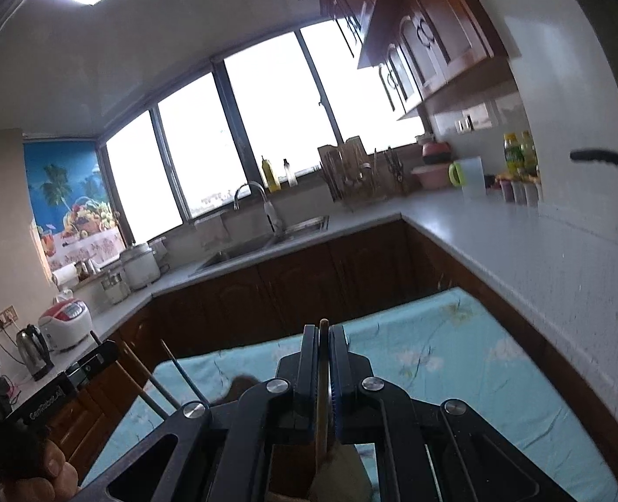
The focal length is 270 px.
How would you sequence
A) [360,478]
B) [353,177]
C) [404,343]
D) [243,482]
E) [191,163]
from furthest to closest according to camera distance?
1. [191,163]
2. [353,177]
3. [404,343]
4. [360,478]
5. [243,482]

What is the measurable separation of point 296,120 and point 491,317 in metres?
1.82

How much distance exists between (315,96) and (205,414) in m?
2.06

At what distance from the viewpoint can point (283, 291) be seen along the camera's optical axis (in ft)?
4.19

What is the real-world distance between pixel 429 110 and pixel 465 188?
750 millimetres

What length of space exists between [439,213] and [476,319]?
1.950ft

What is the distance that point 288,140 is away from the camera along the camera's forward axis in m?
1.83

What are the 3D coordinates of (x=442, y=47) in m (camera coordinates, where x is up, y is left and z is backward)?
(0.695, -0.439, -0.633)

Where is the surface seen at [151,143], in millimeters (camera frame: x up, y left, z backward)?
(952, 1397, -1942)

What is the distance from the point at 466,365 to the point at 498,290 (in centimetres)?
16.0

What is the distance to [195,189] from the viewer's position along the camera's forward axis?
1994 mm

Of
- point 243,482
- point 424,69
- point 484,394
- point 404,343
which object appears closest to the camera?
point 243,482

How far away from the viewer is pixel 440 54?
0.66 m

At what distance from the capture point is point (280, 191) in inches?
68.77

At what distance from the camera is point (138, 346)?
113.9 centimetres

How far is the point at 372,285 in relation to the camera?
1220mm

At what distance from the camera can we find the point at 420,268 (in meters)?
0.98

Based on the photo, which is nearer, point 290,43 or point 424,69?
point 424,69

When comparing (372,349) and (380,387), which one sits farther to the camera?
(372,349)

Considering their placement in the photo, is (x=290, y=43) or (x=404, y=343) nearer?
(x=404, y=343)

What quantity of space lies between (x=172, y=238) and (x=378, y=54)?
6.409 ft

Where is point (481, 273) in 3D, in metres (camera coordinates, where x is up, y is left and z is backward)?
(-0.043, -0.335, -0.448)

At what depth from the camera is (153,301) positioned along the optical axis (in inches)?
54.19
